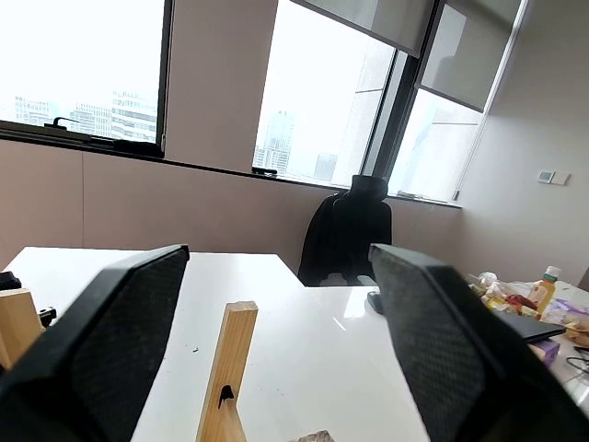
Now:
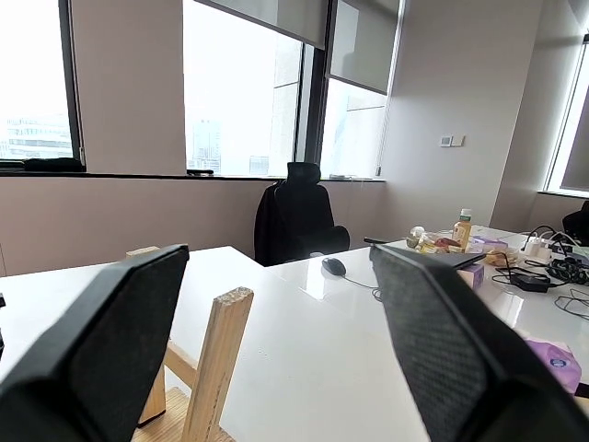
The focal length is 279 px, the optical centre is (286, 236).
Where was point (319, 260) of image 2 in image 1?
[365, 291]
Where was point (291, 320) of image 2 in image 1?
[316, 359]
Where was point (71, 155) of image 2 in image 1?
[154, 139]
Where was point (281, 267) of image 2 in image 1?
[320, 290]
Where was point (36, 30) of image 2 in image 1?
[140, 20]
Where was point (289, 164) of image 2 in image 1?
[355, 176]
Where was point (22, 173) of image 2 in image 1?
[110, 152]
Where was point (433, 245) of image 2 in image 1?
[503, 301]
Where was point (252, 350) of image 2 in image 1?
[268, 384]
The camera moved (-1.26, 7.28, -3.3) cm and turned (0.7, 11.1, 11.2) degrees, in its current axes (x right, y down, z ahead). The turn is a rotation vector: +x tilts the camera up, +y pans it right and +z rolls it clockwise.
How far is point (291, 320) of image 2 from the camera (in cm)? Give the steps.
In image 1: (316, 359)
Lens distortion: small
Without the rotation = (316, 359) rotated by (-0.7, -11.1, -11.2) degrees = (286, 359)
Parallax in y = 359 - 320 = 39 px
Pixels from centre = 359 - 236 = 123 px
Depth = (focal length * move down - pixels from centre * move ahead) / parallax = (279 * 7.28 - 123 * (-3.3)) / 39 = (2031.12 - (-405.9)) / 39 = 2437.02 / 39 = 62.5 cm
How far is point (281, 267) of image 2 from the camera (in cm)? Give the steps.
In image 1: (320, 290)
Lens distortion: small
Without the rotation = (320, 290) rotated by (-0.7, -11.1, -11.2) degrees = (276, 291)
Parallax in y = 291 - 267 = 24 px
Pixels from centre = 291 - 236 = 55 px
Depth = (focal length * move down - pixels from centre * move ahead) / parallax = (279 * 7.28 - 55 * (-3.3)) / 24 = (2031.12 - (-181.5)) / 24 = 2212.62 / 24 = 92.2 cm
